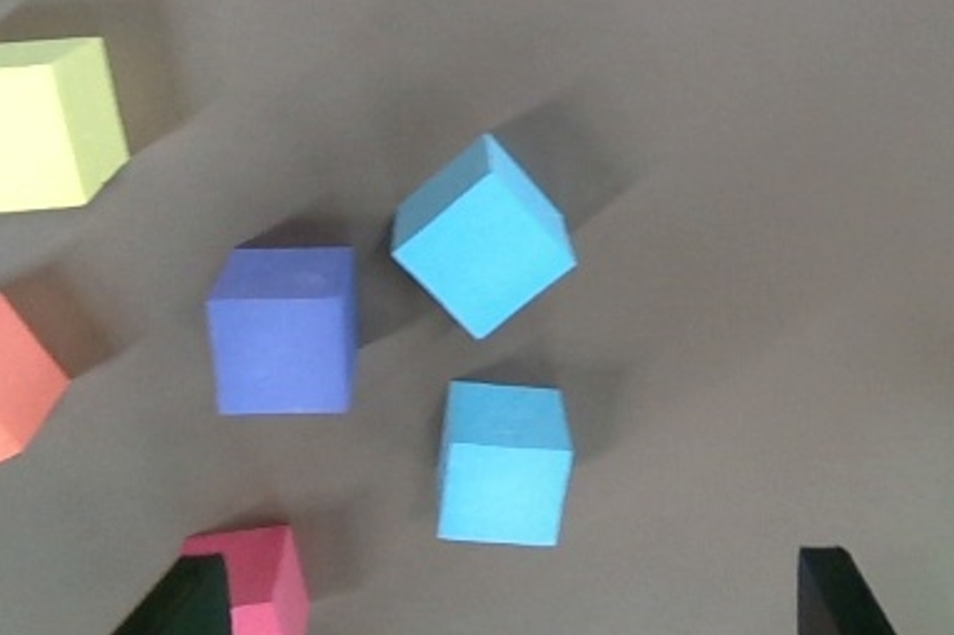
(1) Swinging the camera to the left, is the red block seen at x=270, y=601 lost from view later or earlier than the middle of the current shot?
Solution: later
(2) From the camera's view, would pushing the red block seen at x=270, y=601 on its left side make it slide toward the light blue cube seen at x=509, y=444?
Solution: yes
